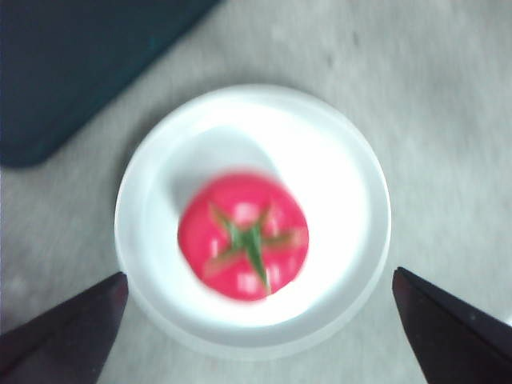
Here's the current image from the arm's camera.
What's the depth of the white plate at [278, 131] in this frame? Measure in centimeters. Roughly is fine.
It's roughly 25cm from the lens.
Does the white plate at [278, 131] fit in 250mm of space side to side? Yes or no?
yes
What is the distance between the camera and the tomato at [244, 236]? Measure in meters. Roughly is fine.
Depth: 0.20m.
